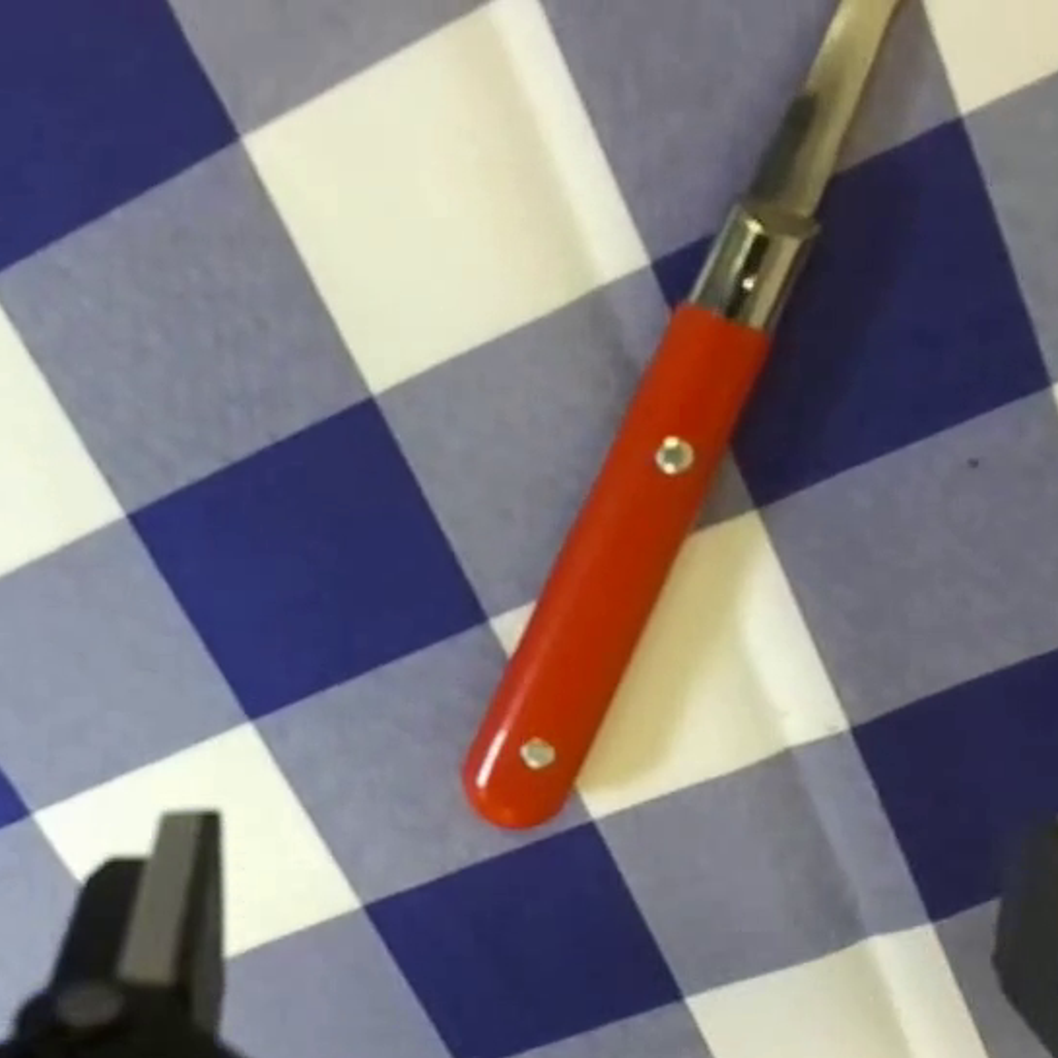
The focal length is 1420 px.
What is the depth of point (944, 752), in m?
0.236
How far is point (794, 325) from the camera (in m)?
0.209
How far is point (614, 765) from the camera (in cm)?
24.2
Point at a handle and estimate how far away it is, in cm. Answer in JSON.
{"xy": [695, 385], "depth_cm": 20.4}
